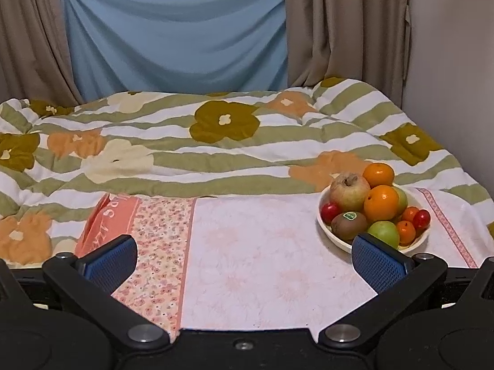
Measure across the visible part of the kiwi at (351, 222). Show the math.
True size ≈ 5.4 cm
Edge pixels: (336, 236), (362, 213)
Size in pixels = √((362 − 336)² + (236 − 213)²) = 35 px
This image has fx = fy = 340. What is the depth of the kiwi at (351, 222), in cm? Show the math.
Depth = focal length × true size / size in pixels = 340 × 5.4 / 35 = 52.5 cm
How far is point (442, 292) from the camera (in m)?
0.085
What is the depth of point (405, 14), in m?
1.382
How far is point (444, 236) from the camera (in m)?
0.496
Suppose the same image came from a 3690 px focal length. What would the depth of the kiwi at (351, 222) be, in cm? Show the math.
Depth = focal length × true size / size in pixels = 3690 × 5.4 / 35 = 569.3 cm
